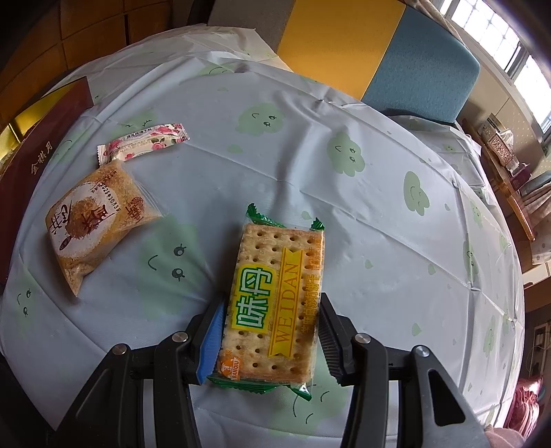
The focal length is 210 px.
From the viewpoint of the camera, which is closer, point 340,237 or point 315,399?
point 315,399

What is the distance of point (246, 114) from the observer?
0.611 feet

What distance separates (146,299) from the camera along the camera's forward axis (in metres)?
0.105

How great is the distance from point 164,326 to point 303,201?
0.418 ft

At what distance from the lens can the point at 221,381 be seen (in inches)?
3.59

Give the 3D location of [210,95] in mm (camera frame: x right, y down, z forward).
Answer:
(-68, -164, 191)

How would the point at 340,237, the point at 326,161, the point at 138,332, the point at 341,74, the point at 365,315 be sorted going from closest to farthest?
the point at 138,332
the point at 365,315
the point at 340,237
the point at 326,161
the point at 341,74

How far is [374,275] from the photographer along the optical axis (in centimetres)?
14.4

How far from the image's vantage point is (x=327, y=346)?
0.085 m

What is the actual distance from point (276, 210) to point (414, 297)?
135 mm

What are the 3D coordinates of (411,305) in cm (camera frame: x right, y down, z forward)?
(11.5, 5.3, 14.0)

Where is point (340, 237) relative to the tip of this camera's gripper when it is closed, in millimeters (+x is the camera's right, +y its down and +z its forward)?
(50, -39, 21)

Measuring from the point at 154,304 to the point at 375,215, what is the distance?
0.180 metres

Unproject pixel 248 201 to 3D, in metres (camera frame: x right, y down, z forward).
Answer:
(-0.016, -0.028, 0.147)

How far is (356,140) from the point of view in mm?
207

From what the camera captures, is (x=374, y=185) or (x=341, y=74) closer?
(x=374, y=185)

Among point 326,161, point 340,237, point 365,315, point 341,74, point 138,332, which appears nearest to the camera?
point 138,332

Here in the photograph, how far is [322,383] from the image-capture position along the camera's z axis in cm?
10.5

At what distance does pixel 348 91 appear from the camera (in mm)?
604

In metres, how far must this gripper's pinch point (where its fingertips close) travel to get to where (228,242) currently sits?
0.045

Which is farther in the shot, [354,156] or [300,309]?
[354,156]

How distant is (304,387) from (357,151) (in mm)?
216

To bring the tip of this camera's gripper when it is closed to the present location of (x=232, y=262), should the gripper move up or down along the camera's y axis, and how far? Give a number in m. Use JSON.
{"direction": "up", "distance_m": 0.023}

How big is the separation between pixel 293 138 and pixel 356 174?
2.68 inches

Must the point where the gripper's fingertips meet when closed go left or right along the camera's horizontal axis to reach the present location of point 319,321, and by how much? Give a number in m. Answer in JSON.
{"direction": "right", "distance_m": 0.023}

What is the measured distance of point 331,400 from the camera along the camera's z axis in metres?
0.101

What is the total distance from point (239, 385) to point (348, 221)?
0.448 feet
